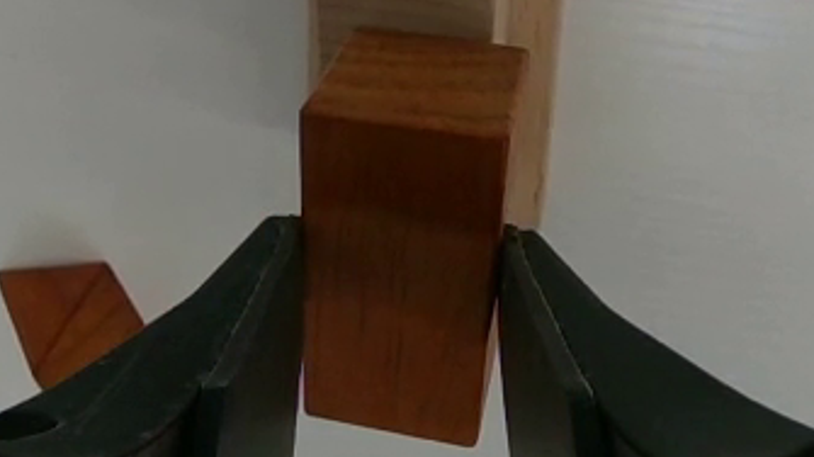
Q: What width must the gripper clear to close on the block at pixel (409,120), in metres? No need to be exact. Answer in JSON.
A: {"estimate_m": 0.03}
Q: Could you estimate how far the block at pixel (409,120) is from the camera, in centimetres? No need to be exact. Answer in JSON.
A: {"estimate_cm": 13}
